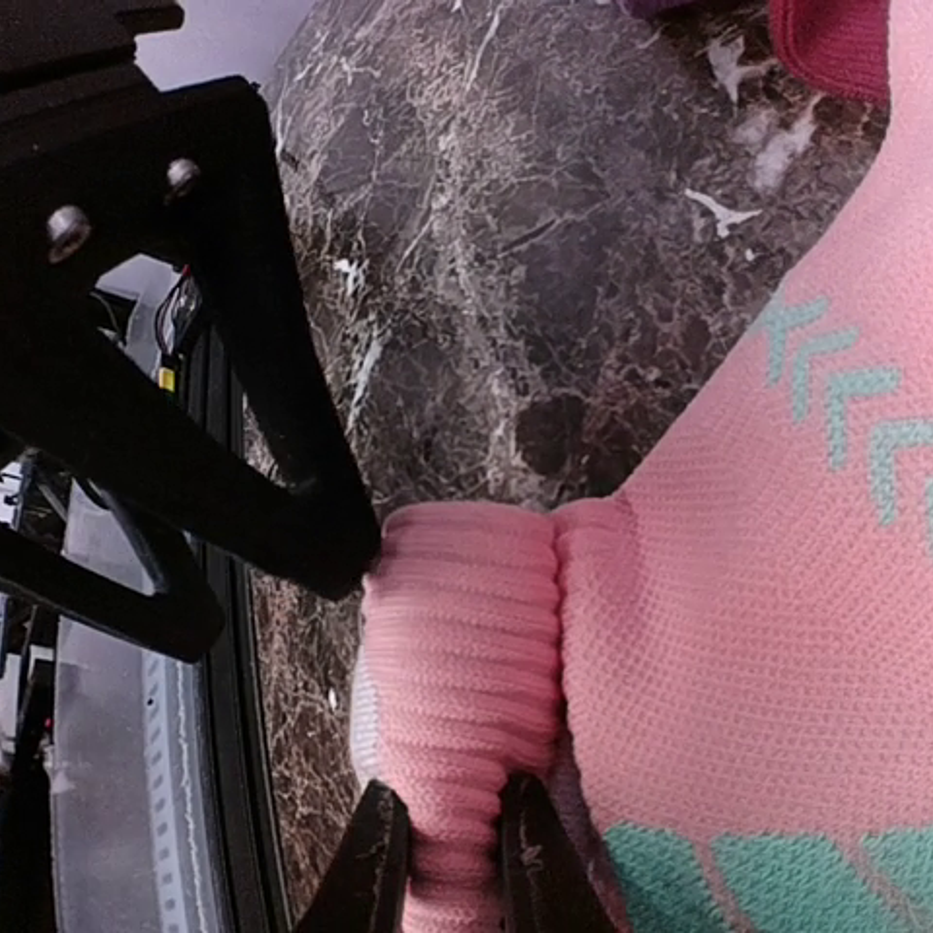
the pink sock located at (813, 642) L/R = right
